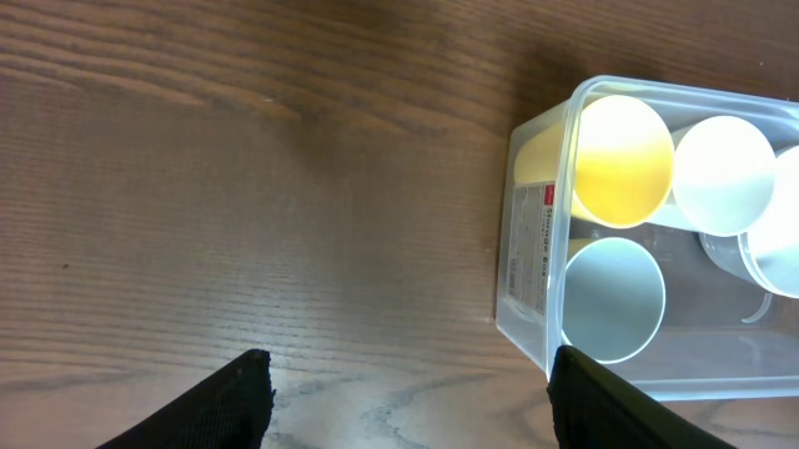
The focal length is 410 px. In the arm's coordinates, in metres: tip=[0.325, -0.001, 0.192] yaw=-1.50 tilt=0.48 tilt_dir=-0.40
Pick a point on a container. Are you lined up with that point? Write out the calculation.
Container: at (719, 354)
Going straight down, the gripper lands at: (339, 269)
Gap right in the image ~ 0.318 m
Gap up in the image ~ -0.076 m
Image right, in the arm's axes = (cos(yaw), sin(yaw)) = (cos(-1.50), sin(-1.50)) = (0.071, -0.997)
Image up, in the arm's axes = (-sin(yaw), cos(yaw)) = (0.997, 0.071)
Move = gap right * image right + gap up * image up = 0.318 * (0.071, -0.997) + (-0.076) * (0.997, 0.071) = (-0.053, -0.322) m
New position = tip + move = (0.325, -0.001) + (-0.053, -0.322) = (0.272, -0.323) m
Length of the move = sqrt((-0.053)**2 + (-0.322)**2) = 0.326 m
Lined up (within 0.02 m)? 0.326 >= 0.02, so no
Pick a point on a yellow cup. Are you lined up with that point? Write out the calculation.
Yellow cup: at (626, 145)
Going straight down, the gripper lands at: (339, 269)
Gap right in the image ~ 0.168 m
Gap up in the image ~ 0.084 m
Image right, in the arm's axes = (cos(yaw), sin(yaw)) = (cos(-1.50), sin(-1.50)) = (0.071, -0.997)
Image up, in the arm's axes = (-sin(yaw), cos(yaw)) = (0.997, 0.071)
Move = gap right * image right + gap up * image up = 0.168 * (0.071, -0.997) + 0.084 * (0.997, 0.071) = (0.096, -0.162) m
New position = tip + move = (0.325, -0.001) + (0.096, -0.162) = (0.421, -0.163) m
Length of the move = sqrt(0.096**2 + (-0.162)**2) = 0.188 m
Lined up (within 0.02 m)? 0.188 >= 0.02, so no
